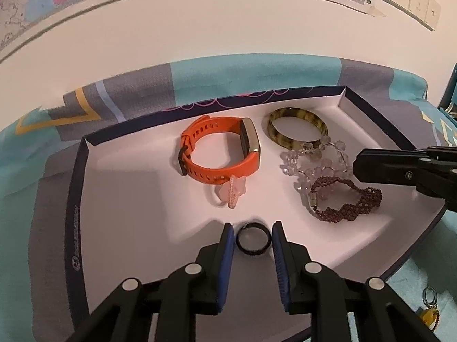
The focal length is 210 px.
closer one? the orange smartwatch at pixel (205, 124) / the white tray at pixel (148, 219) the white tray
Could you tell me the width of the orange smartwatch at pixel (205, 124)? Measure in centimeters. 5.9 cm
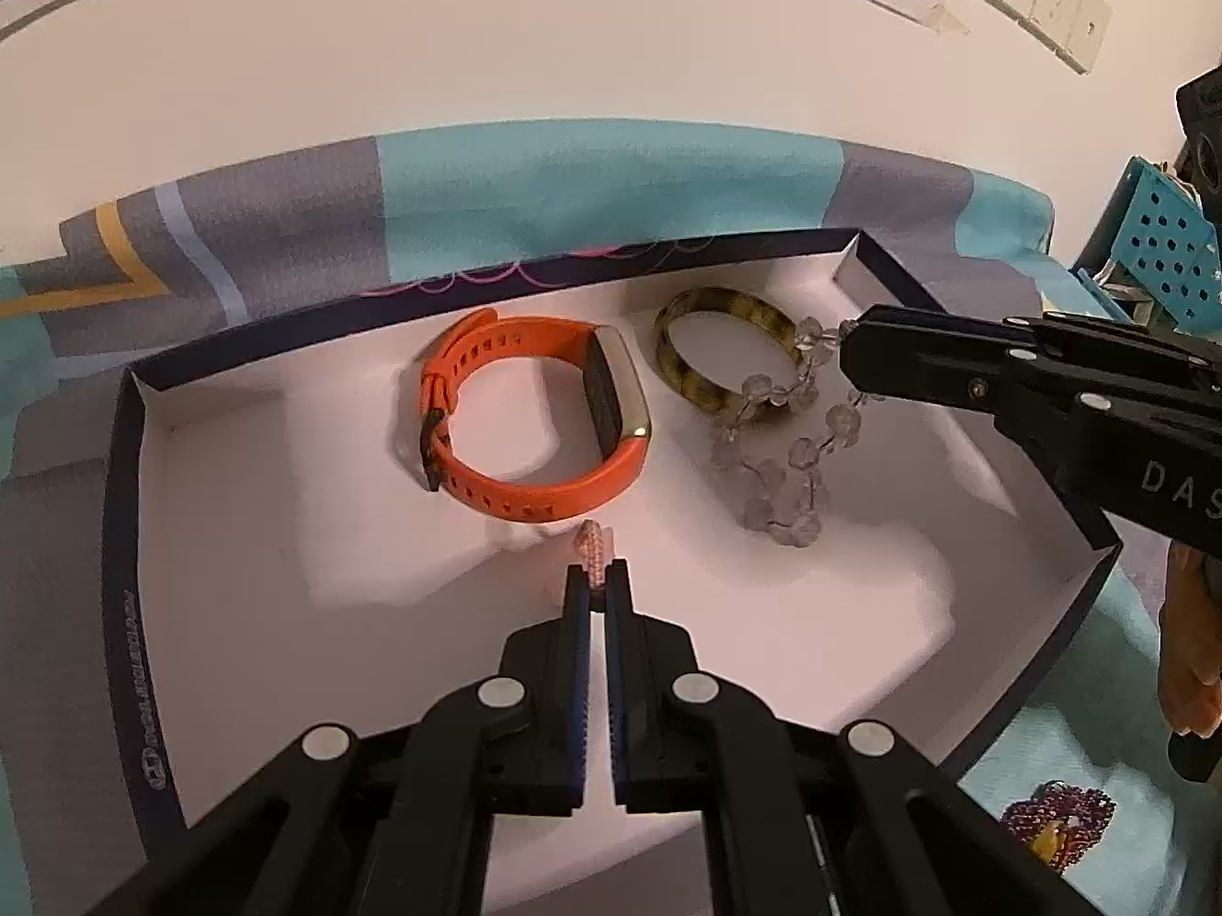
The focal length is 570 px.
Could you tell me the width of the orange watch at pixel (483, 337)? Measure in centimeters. 6.1 cm
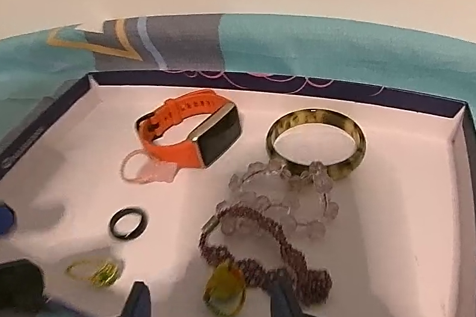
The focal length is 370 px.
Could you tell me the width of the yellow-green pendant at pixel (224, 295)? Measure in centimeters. 1.8 cm
